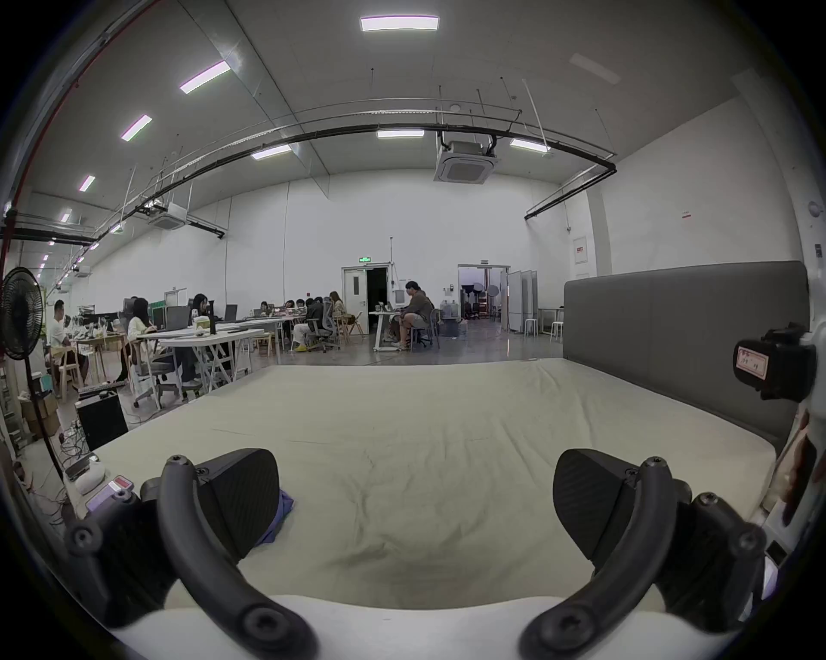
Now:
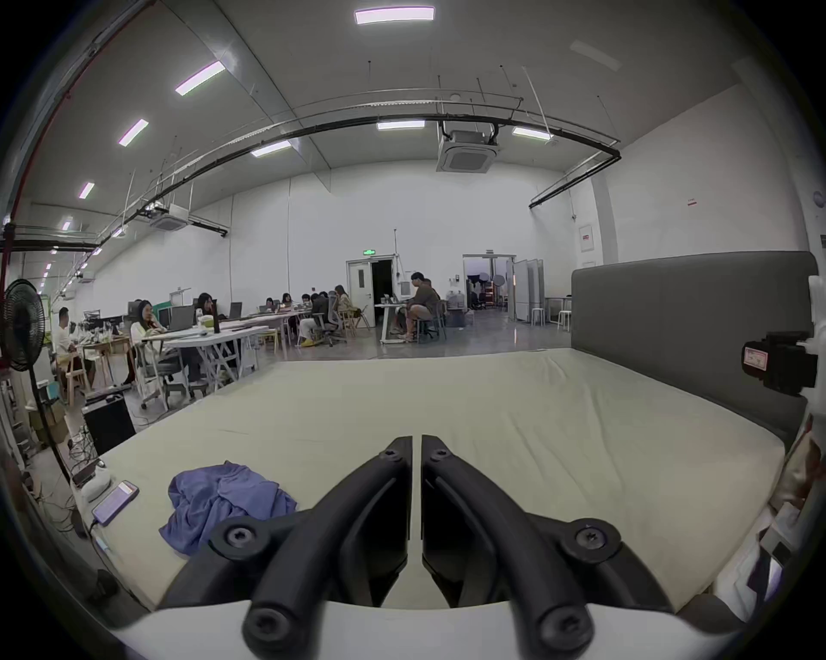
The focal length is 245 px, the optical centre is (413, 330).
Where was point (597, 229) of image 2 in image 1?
[592, 241]
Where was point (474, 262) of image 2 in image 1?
[469, 272]
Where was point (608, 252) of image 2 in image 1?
[602, 264]
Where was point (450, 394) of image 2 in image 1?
[443, 400]
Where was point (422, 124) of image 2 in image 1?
[421, 133]
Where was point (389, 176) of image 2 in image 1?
[387, 185]
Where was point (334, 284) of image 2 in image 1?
[329, 290]
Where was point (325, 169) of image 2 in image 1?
[323, 175]
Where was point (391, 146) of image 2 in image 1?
[390, 154]
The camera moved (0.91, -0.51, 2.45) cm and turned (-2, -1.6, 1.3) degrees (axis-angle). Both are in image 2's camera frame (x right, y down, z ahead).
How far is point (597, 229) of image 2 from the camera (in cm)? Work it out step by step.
Same point in image 1: (592, 241)
Lens distortion: too large to triangulate
Estimated depth ≈ 578.2 cm
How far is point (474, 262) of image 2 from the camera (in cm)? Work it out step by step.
Same point in image 1: (469, 272)
Lens distortion: small
Without the rotation = (469, 272) rotated by (2, 1.6, -1.3) degrees = (475, 261)
Disparity in x = 475 - 474 = 1 px, too small to triangulate
Estimated depth ≈ 774.9 cm
